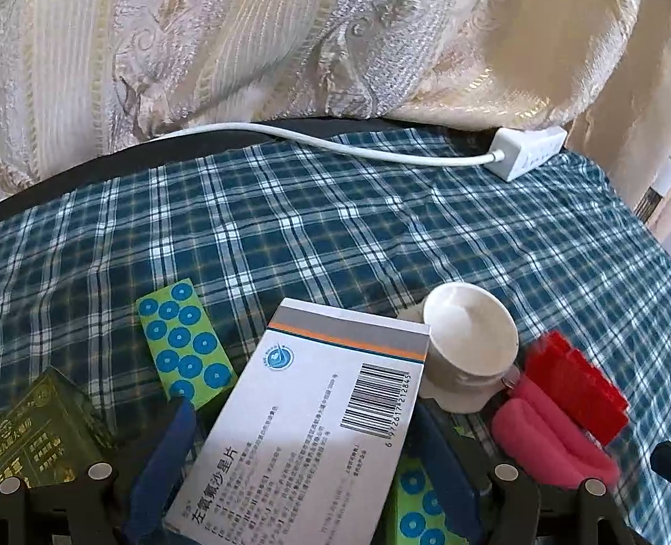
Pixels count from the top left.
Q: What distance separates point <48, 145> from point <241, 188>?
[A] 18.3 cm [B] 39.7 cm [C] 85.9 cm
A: A
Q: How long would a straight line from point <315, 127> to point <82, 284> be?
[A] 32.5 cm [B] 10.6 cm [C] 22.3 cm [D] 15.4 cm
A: C
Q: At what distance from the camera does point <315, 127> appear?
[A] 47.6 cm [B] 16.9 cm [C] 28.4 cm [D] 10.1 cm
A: C
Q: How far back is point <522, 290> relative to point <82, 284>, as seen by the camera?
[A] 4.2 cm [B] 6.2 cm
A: A
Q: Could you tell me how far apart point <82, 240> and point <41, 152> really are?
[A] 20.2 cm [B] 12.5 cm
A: B
